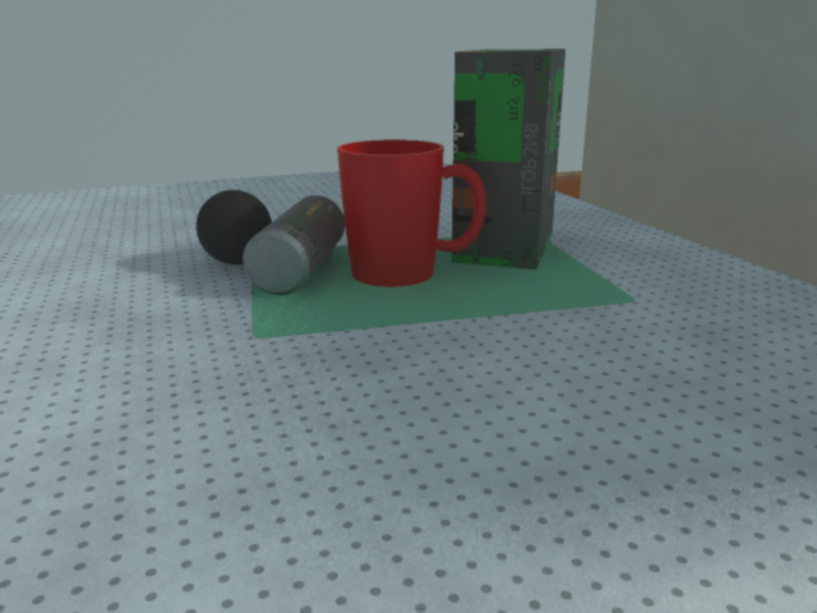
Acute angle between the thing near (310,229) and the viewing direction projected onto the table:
8 degrees
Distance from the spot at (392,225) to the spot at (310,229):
7.1 centimeters
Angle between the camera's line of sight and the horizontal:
22 degrees
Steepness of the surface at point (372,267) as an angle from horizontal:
84 degrees
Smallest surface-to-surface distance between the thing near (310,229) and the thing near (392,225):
1.7 centimeters
